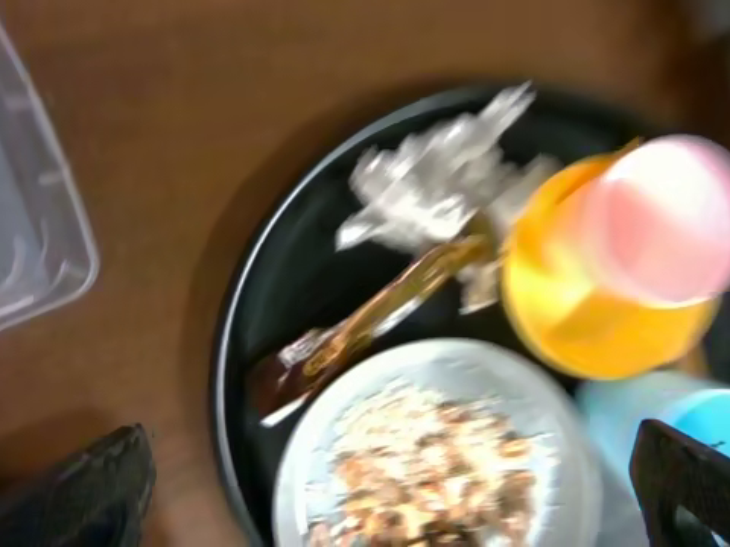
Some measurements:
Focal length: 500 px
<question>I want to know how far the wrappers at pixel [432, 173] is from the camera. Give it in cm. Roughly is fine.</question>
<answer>29 cm</answer>
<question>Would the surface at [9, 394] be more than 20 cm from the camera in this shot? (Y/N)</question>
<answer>Y</answer>
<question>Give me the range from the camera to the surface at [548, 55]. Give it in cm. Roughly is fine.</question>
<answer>32 cm</answer>
